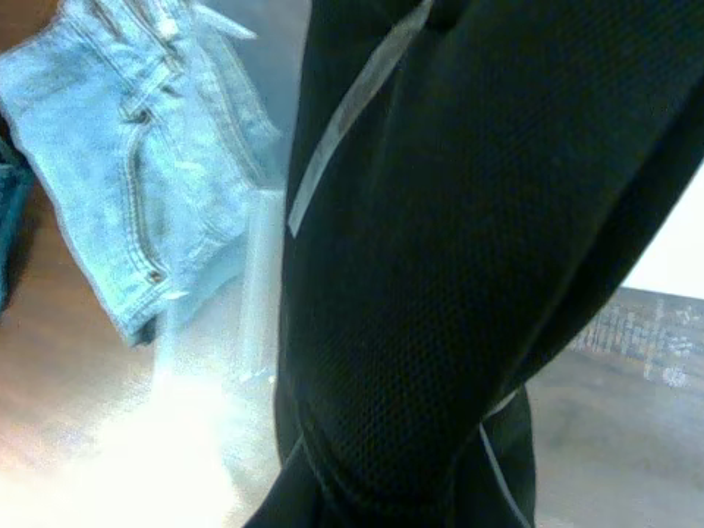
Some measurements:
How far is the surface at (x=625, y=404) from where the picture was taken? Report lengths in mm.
The surface at (x=625, y=404) is at a depth of 243 mm.
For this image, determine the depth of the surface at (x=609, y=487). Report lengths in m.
In camera coordinates, the surface at (x=609, y=487) has a depth of 0.248 m.
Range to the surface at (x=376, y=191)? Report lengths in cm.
Along the camera's viewing axis, the surface at (x=376, y=191) is 7.4 cm out.
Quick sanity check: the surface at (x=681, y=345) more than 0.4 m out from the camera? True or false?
False
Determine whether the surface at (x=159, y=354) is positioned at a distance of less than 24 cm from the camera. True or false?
False
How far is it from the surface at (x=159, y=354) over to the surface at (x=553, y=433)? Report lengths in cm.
distance from the surface at (x=159, y=354) to the surface at (x=553, y=433) is roughly 29.8 cm
